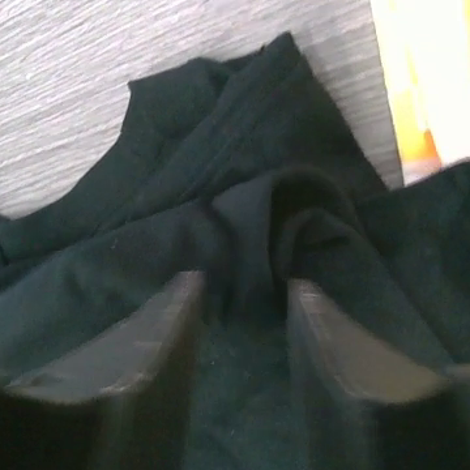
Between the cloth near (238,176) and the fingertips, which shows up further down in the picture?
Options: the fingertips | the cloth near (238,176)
the fingertips
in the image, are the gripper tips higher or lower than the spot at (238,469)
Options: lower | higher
higher
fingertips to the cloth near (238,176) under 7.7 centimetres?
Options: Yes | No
Yes
